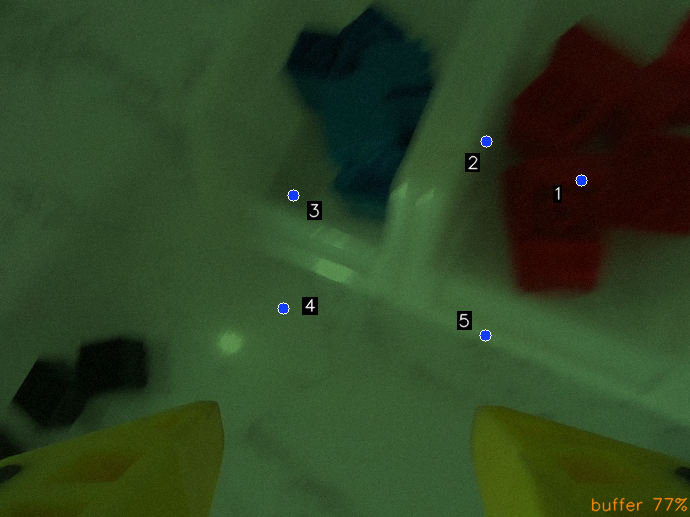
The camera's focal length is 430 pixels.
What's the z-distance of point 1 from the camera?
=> About 17.7cm from the camera.
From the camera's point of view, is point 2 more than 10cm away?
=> yes
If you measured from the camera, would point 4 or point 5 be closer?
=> The closer one is point 5.
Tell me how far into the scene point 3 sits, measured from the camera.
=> Somewhere near 26.2cm.
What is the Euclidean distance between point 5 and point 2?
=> 8.5cm or so.
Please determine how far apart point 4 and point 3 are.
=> Straight line: 7.0cm.
